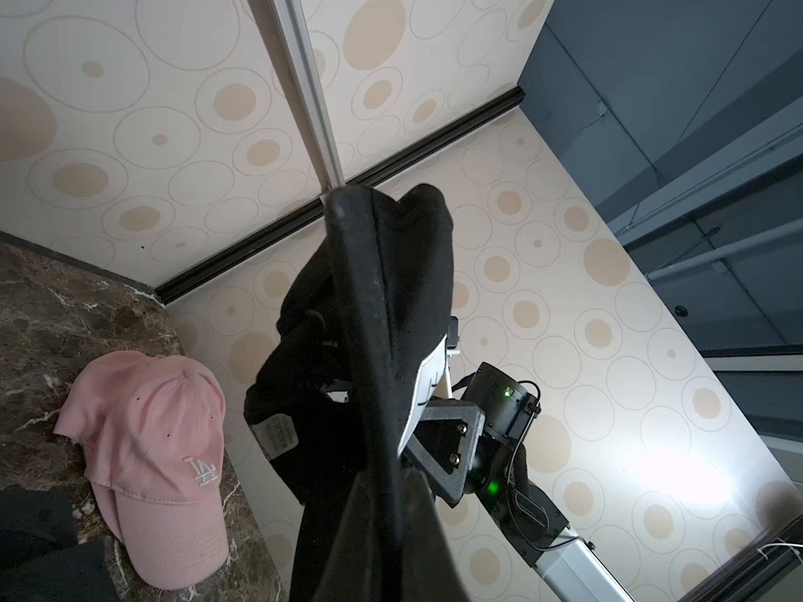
(1) What size is the pink cap located at column 144, row 409 along its longest edge?
[A] 7 inches [B] 11 inches [C] 4 inches
Solution: [B] 11 inches
(2) Let me know the depth of the pink cap located at column 144, row 409.
[A] 28 inches [B] 15 inches [C] 8 inches [D] 52 inches
Solution: [B] 15 inches
